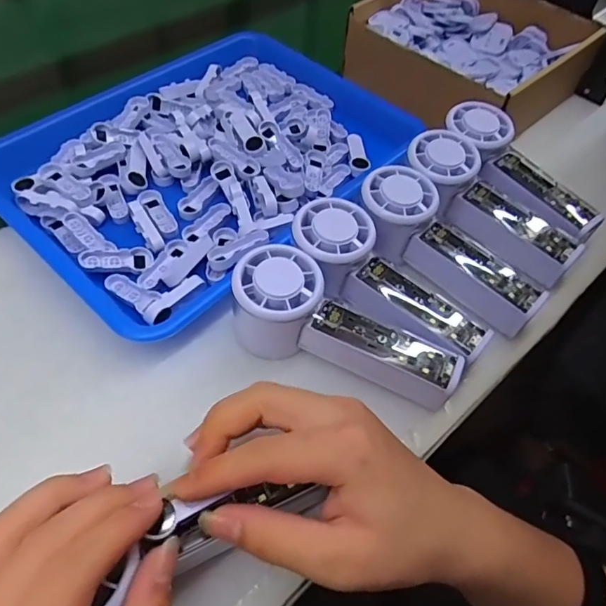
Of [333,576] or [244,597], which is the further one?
[244,597]

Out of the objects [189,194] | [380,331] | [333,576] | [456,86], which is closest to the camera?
[333,576]

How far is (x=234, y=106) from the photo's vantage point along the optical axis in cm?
47.2

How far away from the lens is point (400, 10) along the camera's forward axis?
0.531 m

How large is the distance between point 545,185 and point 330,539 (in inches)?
13.07

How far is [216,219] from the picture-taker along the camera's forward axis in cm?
40.9

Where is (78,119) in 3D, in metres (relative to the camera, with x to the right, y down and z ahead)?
(-0.203, -0.166, 0.452)

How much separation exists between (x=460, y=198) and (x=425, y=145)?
0.168 feet

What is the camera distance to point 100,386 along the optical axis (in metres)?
0.332

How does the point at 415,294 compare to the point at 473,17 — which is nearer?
the point at 415,294

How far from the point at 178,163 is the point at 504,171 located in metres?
0.278

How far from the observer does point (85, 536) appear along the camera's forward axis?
0.197 metres

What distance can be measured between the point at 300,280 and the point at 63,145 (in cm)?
27.8

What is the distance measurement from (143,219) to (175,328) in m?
0.107

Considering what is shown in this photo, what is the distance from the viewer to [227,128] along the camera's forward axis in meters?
0.450

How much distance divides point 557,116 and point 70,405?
57.3 centimetres

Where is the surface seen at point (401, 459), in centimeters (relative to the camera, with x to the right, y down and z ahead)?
(4.8, 7.7, 24.8)

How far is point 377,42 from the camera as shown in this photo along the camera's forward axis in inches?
20.08

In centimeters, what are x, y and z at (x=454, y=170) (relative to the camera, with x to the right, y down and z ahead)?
(12.0, -10.5, 39.3)

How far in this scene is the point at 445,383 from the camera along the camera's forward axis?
304mm

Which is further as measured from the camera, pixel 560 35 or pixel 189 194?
pixel 560 35

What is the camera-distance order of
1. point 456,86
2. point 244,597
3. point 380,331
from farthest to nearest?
point 456,86 → point 380,331 → point 244,597

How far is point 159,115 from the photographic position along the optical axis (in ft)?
1.588
